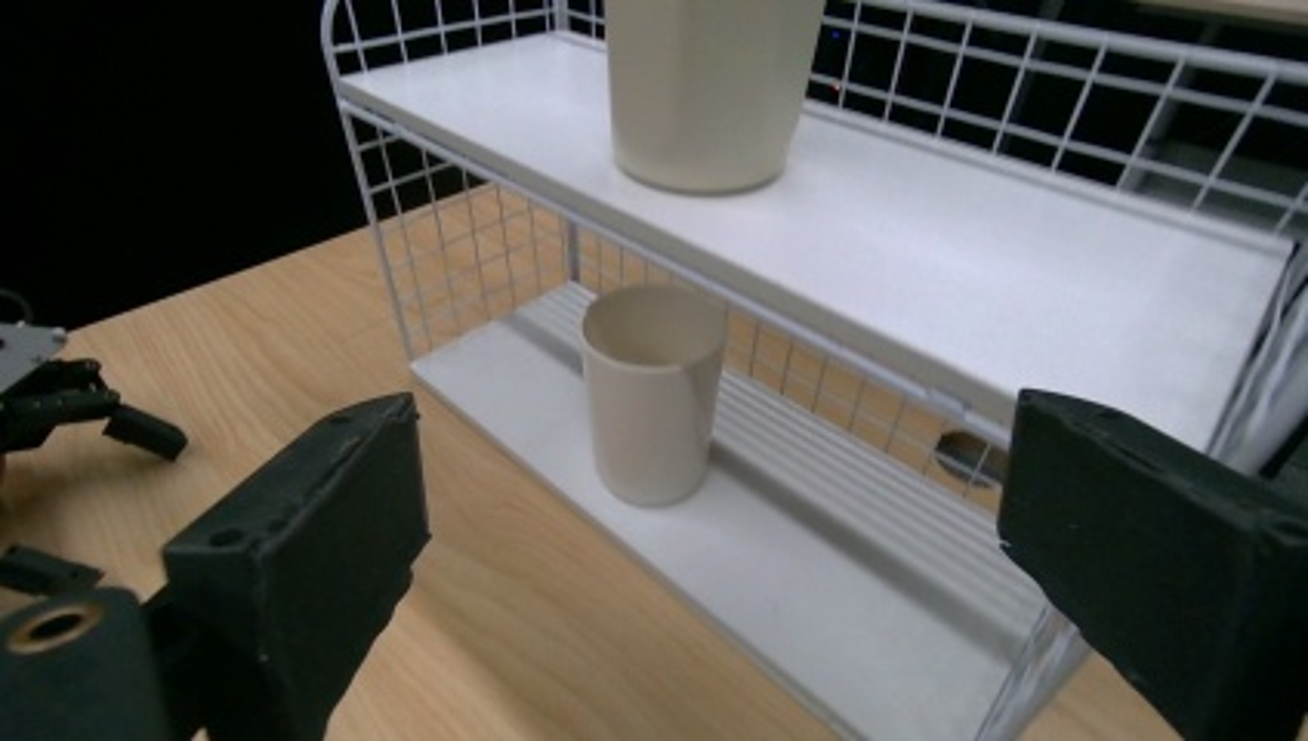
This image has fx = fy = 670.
What's the camera depth reading for the cup at 652,396, in metres?
Answer:
0.307
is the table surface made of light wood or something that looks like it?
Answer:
yes, it looks like light wood
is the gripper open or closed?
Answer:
it's open
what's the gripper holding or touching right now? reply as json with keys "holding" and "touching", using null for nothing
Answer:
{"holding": null, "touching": null}
